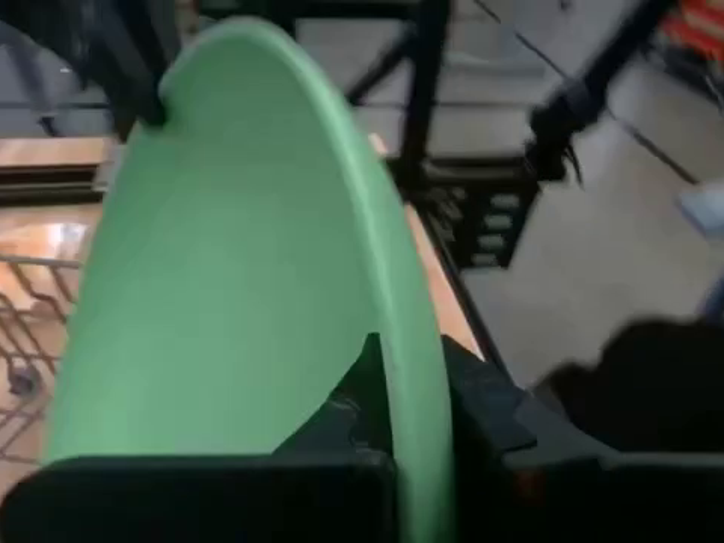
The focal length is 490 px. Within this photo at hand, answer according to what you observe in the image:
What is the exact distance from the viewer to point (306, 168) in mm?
138

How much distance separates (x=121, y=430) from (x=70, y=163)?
0.691 m

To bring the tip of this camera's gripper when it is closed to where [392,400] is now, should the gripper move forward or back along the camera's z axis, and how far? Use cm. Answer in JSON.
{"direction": "back", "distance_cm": 3.9}

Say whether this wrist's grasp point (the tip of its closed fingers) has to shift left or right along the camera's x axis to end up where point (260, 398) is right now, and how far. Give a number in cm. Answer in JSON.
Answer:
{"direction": "left", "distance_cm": 4.5}

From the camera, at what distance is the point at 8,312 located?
52.1 centimetres

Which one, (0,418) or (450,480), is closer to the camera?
(450,480)

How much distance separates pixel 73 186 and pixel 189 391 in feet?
2.119

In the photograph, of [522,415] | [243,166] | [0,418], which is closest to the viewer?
[522,415]

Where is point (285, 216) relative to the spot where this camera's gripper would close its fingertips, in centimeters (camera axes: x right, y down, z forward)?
(-3.6, -3.7, 4.4)

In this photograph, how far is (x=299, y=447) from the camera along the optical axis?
61 millimetres

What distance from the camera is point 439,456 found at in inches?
2.69

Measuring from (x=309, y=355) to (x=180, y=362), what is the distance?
7.4 centimetres

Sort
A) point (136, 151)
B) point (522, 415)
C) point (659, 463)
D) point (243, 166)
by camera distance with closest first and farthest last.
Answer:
point (659, 463) < point (522, 415) < point (243, 166) < point (136, 151)

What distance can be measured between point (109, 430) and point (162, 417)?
3.0 cm

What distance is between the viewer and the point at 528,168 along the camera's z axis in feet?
2.732

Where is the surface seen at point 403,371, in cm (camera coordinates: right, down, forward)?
(0.6, 1.5, 7.1)

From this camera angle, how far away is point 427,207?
0.771m

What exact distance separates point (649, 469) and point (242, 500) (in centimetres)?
3.0

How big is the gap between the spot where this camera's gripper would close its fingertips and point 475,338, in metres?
0.474

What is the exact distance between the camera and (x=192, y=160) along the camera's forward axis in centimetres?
18.6

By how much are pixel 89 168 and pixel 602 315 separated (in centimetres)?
166.8

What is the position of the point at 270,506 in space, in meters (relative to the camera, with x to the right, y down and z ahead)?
(-0.007, 0.018, 0.036)

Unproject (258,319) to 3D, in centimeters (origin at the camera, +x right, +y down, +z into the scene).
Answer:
(-3.4, 1.6, 16.4)

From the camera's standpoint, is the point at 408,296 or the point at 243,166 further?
the point at 243,166

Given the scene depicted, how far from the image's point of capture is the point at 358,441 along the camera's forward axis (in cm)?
6.2

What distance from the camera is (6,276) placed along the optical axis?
1.733 feet
